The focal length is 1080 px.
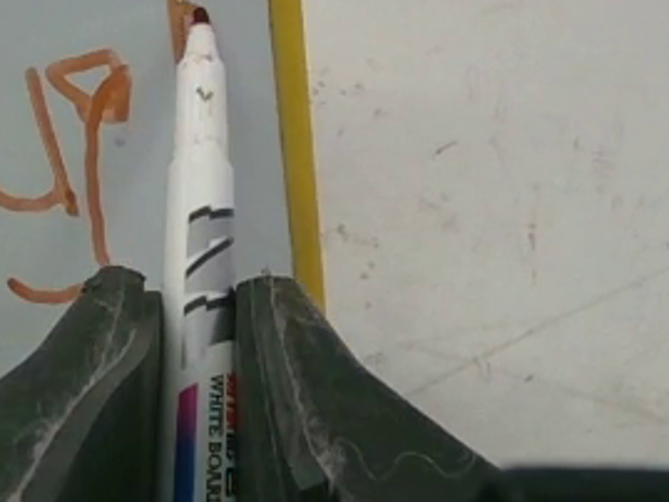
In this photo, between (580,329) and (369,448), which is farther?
(580,329)

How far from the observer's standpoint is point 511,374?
0.322m

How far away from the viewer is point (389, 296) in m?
0.329

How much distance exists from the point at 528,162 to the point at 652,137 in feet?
0.149

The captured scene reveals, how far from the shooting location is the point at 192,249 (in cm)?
13.9

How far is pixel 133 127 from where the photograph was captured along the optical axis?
17.4 centimetres

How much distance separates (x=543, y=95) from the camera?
375 millimetres

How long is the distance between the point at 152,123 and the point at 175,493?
0.246 feet

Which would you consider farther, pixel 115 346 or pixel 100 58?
pixel 100 58

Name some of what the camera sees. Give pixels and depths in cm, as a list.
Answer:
- marker [197,165]: 14.9 cm

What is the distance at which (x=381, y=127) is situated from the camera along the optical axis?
36.0cm

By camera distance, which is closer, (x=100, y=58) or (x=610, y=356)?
(x=100, y=58)

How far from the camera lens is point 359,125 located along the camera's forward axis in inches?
14.11

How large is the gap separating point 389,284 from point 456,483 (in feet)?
0.828

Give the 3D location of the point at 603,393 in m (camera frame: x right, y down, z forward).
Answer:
(0.076, 0.040, 0.322)

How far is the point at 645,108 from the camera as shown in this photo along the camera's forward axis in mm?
378

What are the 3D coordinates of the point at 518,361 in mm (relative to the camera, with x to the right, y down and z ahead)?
(52, 31, 324)

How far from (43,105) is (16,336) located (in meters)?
0.046
